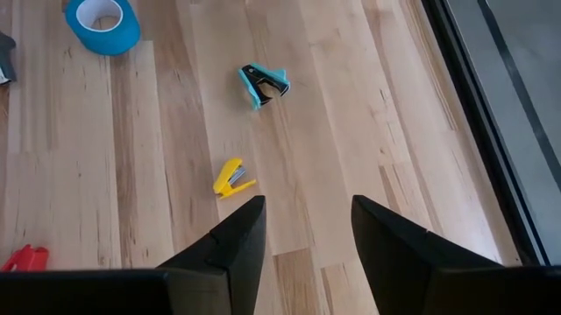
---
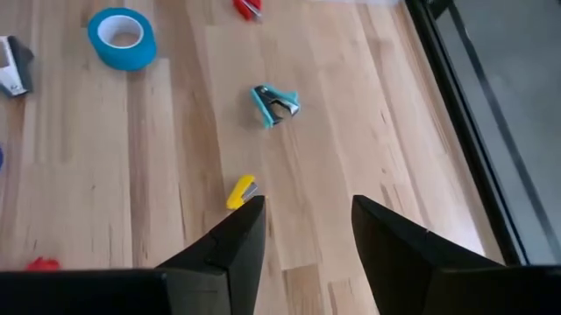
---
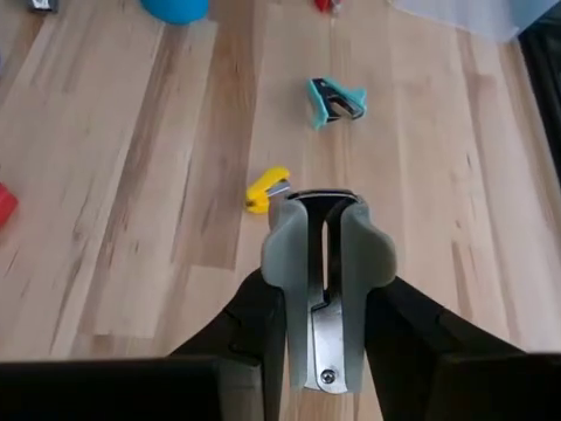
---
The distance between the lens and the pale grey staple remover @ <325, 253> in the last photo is 9.9 cm.
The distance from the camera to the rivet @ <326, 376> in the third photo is 10.4 cm.
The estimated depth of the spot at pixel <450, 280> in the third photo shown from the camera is 30.3 cm.
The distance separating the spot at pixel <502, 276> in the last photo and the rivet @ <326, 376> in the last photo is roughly 27.6 cm.
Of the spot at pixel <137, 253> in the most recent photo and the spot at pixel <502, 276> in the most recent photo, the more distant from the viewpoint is the spot at pixel <502, 276> in the most recent photo.
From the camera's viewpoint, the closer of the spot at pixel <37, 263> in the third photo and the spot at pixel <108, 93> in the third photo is the spot at pixel <37, 263> in the third photo.
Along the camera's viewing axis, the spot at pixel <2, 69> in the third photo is 28.1 cm out.
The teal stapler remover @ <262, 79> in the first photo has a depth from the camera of 30.7 cm.
